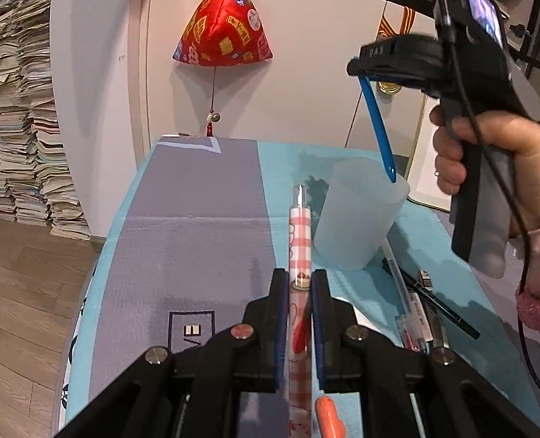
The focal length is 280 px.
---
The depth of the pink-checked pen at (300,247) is 12 cm.
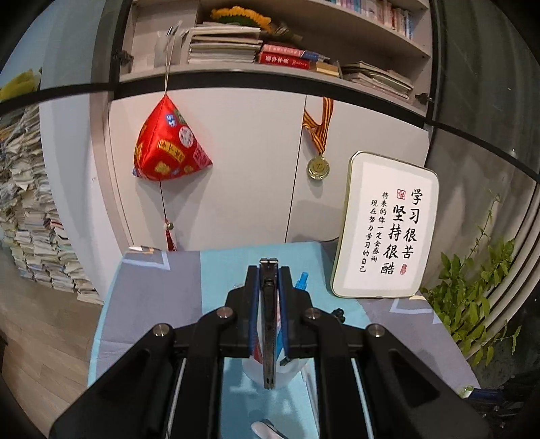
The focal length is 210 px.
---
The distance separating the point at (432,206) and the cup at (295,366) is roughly 35 cm.
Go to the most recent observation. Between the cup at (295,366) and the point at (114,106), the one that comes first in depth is the cup at (295,366).
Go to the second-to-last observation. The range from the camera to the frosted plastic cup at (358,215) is 23 cm.
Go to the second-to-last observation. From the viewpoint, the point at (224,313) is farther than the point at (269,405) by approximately 6 cm.
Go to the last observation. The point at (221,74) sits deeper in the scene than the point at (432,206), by 11 cm.
